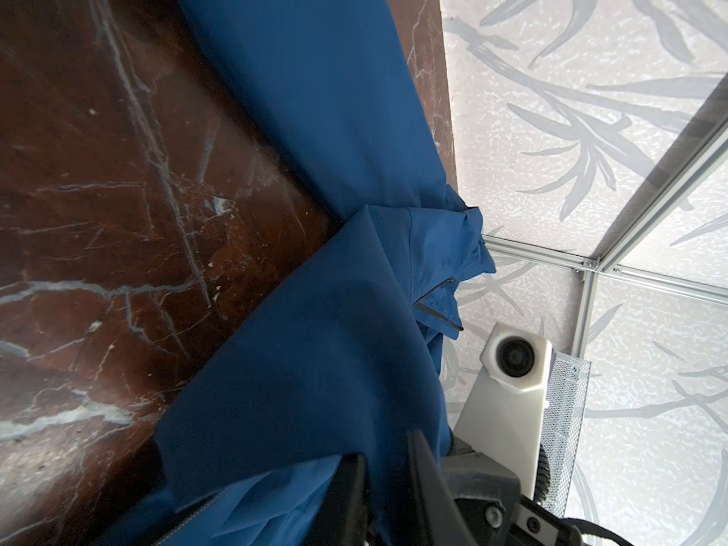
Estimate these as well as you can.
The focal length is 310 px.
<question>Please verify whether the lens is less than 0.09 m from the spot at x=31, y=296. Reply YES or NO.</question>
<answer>NO</answer>
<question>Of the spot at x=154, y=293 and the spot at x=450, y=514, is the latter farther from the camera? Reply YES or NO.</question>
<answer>NO</answer>
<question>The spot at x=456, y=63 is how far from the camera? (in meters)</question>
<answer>0.476 m</answer>
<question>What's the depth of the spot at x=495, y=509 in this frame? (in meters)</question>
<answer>0.130 m</answer>
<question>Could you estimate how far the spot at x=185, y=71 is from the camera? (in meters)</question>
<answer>0.152 m</answer>
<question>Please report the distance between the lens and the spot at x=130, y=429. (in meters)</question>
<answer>0.172 m</answer>
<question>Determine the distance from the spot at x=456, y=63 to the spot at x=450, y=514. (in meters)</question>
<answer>0.563 m</answer>
